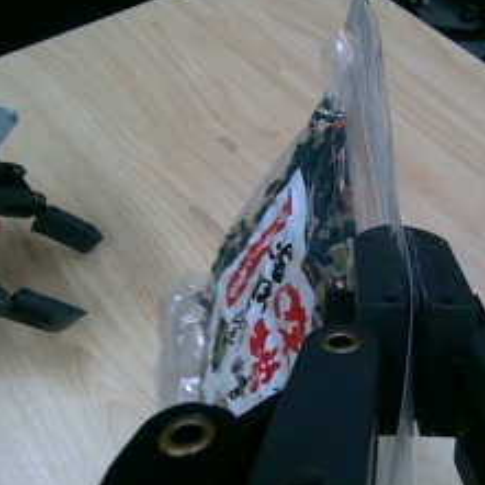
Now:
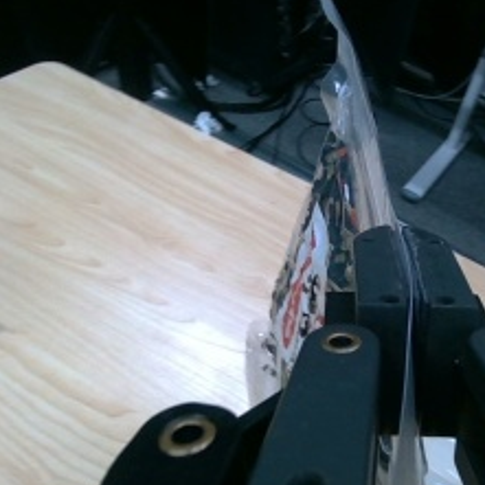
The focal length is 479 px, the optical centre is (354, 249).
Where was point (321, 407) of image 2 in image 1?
on the gripper
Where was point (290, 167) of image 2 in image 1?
out of view
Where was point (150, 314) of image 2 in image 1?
hidden
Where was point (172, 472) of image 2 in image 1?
on the gripper
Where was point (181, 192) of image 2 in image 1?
[441, 124]
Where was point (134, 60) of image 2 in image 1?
out of view
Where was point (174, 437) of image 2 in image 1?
on the gripper
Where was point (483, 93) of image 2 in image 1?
out of view
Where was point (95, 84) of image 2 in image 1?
out of view
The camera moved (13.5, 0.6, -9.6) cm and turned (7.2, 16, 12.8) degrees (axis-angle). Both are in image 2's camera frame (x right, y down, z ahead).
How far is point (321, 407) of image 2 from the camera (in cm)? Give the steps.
Same point in image 1: it moves with the camera, so can't triangulate
Depth by eye: about 6.0 cm
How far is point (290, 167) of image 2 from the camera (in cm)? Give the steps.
Same point in image 1: out of view, so can't triangulate
Depth by eye: about 154.5 cm
